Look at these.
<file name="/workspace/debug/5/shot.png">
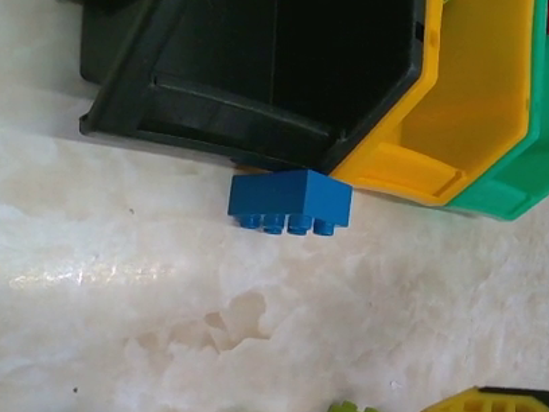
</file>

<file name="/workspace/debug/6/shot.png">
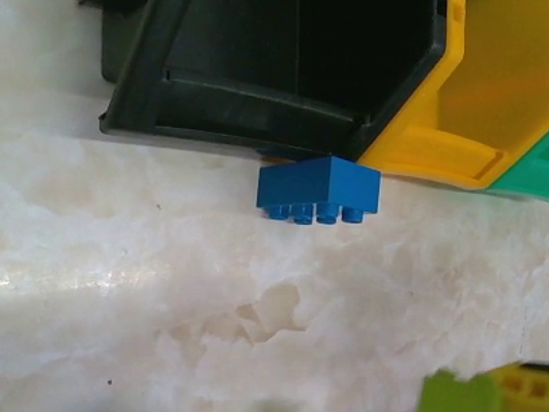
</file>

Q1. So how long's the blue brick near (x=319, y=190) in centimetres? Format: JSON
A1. {"result_cm": 5.6}

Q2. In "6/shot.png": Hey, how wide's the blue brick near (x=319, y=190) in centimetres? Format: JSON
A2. {"result_cm": 2.6}

